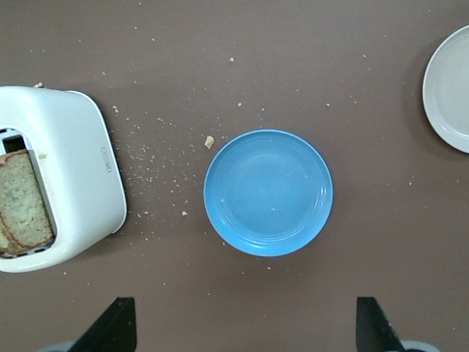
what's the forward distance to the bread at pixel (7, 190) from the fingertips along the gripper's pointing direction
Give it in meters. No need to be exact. 0.23 m.
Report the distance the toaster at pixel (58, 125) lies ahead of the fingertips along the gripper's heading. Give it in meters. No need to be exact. 0.30 m.
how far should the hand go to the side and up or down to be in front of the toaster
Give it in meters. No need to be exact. 0.25 m left, 0.08 m up.
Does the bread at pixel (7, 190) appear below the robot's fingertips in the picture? No.
